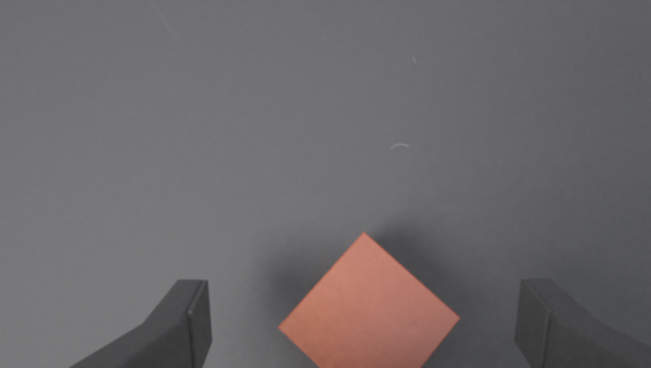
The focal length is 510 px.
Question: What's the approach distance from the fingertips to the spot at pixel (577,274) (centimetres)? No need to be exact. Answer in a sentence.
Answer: In the gripper's forward direction, the gap from the tips to the spot at pixel (577,274) measures 4 centimetres.

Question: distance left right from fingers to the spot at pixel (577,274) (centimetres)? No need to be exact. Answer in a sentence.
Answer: To line the gripper up with the spot at pixel (577,274), it needs to move 8 centimetres right.

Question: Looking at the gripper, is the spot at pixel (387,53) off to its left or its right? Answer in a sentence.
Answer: The lateral correction needed for the spot at pixel (387,53) is to the right.

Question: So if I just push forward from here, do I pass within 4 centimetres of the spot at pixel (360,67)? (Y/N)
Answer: N.

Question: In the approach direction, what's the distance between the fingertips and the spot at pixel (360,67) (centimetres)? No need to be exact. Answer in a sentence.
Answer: To be level with the spot at pixel (360,67), the gripper must still advance 8 centimetres.

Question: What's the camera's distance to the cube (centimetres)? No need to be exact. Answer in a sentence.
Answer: In this image, the depth of the cube is roughly 14 centimetres.

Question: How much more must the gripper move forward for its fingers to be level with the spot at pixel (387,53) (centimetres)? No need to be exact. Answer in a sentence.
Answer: Depth-wise, along the approach, the spot at pixel (387,53) lies in front of the fingers by 8 centimetres.

